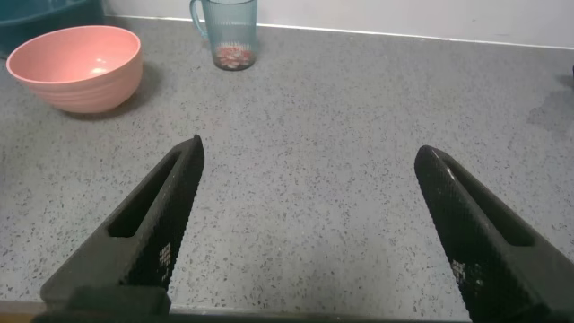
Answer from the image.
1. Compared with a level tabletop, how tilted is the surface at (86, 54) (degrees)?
65
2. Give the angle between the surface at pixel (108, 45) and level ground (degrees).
68
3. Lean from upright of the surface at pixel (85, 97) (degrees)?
18
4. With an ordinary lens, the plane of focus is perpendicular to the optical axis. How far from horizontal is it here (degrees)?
44
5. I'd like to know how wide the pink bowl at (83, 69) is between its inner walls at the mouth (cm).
13.7
